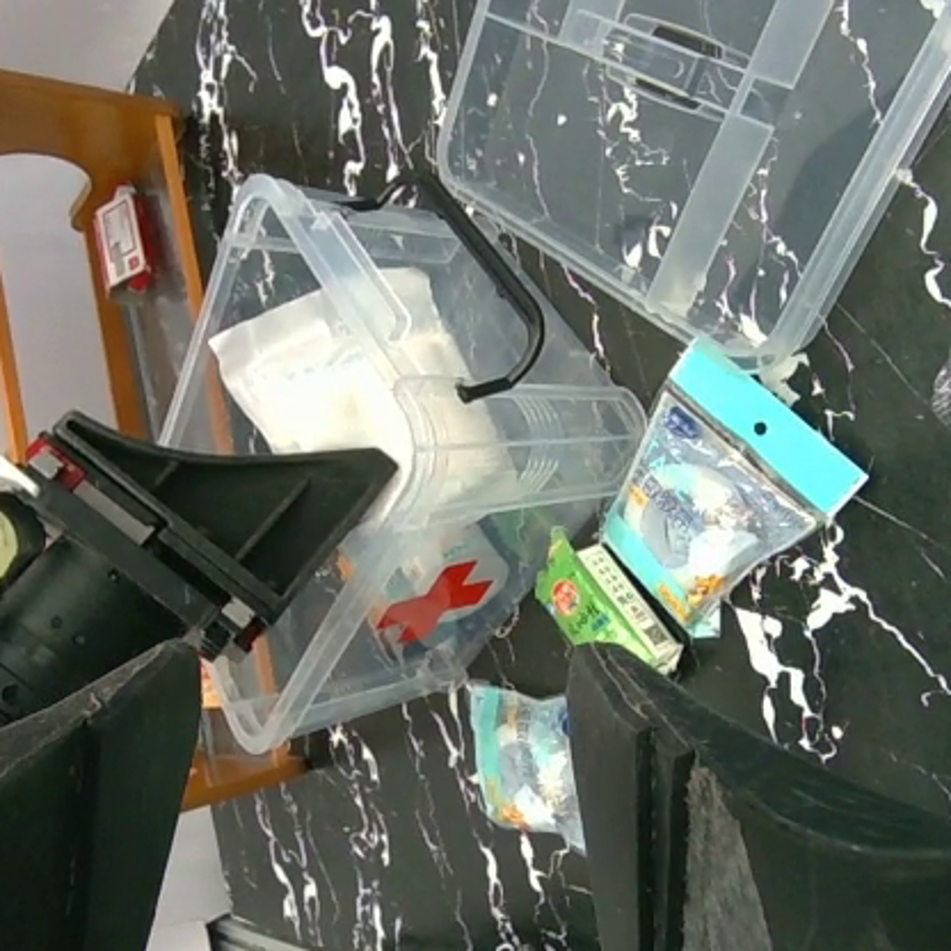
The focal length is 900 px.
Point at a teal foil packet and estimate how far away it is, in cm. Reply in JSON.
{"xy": [732, 481], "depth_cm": 32.3}
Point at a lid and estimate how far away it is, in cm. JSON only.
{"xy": [707, 154], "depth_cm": 33.1}
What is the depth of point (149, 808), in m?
0.119
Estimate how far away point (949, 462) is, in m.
0.278
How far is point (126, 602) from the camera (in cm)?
29.7
